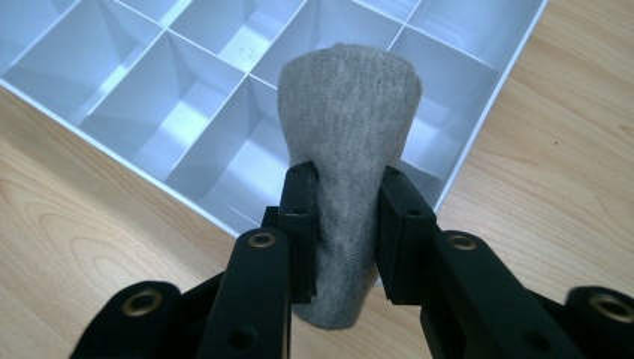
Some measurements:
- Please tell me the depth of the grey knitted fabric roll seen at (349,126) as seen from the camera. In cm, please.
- ~8.3 centimeters.
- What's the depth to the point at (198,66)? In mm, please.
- ~222 millimeters.
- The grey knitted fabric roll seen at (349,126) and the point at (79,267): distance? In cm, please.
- ~22.2 centimeters.
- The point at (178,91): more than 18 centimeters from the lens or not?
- Yes.
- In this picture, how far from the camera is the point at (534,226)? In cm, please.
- ~21.9 centimeters.
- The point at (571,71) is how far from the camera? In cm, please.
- ~25.3 centimeters.
